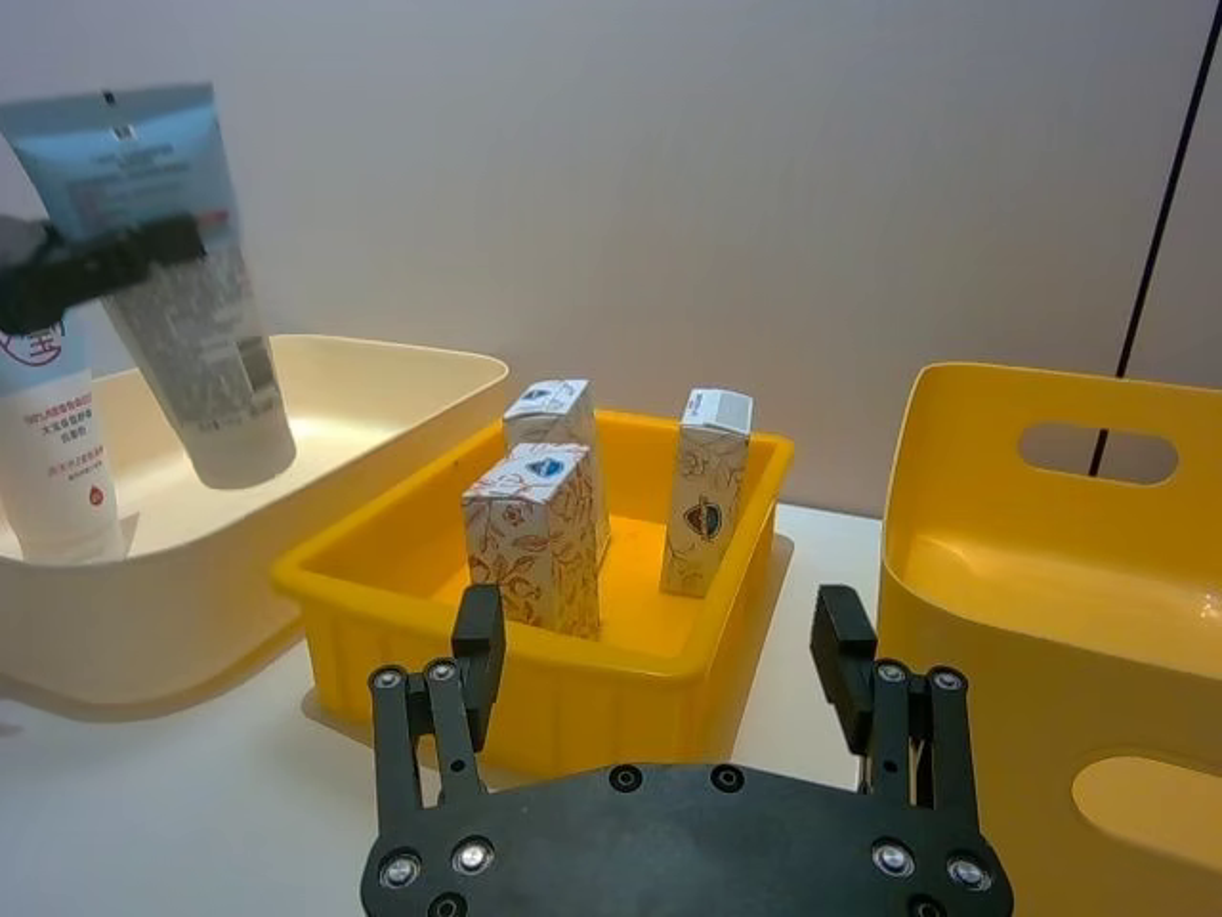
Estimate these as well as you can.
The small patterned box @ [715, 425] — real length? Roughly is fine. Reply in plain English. Measured along its longest side, the small patterned box @ [715, 425] is about 4 inches.
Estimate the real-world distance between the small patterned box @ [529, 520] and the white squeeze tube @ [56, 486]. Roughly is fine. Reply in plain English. A straight line from the small patterned box @ [529, 520] to the white squeeze tube @ [56, 486] would be 11 inches long.
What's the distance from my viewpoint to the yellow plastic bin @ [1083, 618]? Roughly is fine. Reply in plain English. From the viewpoint of this photo, the yellow plastic bin @ [1083, 618] is 16 inches away.
